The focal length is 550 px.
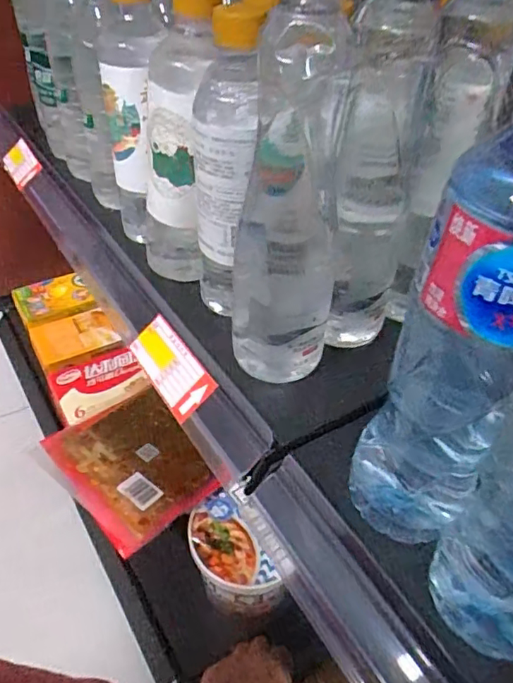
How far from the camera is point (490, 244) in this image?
18.3cm

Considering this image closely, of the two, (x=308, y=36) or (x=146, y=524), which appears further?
(x=146, y=524)

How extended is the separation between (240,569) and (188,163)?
35.2 cm

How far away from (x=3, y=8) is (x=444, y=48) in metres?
0.47

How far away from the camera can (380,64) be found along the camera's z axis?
30.2cm

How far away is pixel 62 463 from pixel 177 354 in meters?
0.23

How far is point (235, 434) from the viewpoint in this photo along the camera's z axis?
1.183 feet

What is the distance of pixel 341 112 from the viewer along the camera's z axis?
0.30m

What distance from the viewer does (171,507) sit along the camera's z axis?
52.0 cm

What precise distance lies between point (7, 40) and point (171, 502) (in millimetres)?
543

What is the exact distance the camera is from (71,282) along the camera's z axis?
2.872ft

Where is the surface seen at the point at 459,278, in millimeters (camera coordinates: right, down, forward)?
(72, -23, 197)

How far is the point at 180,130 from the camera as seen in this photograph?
372mm

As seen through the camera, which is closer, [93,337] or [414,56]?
[414,56]

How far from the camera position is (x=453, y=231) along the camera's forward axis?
19.4 centimetres

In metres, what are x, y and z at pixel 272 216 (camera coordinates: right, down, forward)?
(0.010, -0.079, 0.347)

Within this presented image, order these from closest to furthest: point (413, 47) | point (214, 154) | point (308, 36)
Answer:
1. point (308, 36)
2. point (413, 47)
3. point (214, 154)

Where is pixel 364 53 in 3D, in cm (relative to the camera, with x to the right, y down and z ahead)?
(5.6, -15.1, 28.8)

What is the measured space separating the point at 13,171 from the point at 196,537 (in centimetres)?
45.8

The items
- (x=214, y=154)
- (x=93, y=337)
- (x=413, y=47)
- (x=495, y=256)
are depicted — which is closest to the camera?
(x=495, y=256)

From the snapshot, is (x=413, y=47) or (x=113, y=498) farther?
(x=113, y=498)

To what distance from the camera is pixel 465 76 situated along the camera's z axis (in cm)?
33.7

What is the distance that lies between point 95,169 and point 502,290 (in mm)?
433
